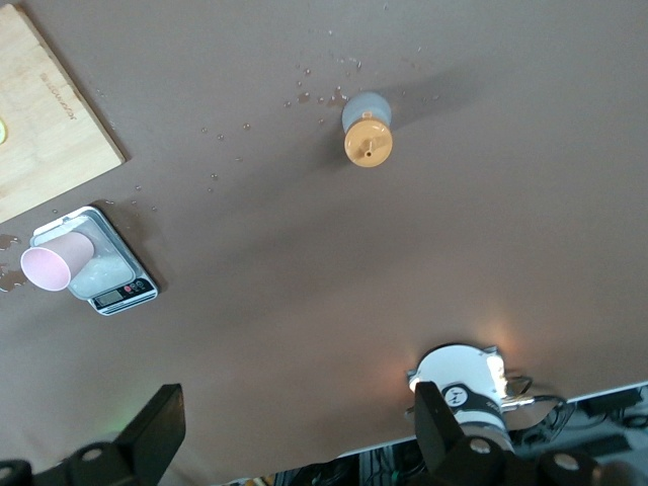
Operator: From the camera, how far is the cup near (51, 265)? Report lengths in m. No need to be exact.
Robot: roughly 0.59 metres
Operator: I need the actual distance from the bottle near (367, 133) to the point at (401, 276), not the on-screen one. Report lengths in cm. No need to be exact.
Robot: roughly 34 centimetres
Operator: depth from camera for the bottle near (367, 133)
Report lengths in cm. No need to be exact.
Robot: roughly 43 centimetres
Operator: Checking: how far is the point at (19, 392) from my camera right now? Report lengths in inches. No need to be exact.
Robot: roughly 37 inches
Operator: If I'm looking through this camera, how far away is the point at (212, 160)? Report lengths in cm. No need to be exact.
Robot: roughly 62 centimetres
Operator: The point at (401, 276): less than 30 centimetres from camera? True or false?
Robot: false
